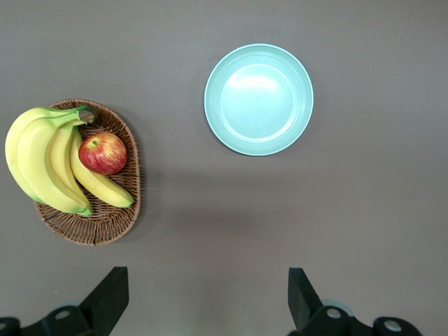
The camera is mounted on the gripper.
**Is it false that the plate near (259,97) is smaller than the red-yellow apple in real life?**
yes

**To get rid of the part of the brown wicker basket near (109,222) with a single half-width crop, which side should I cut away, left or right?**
left

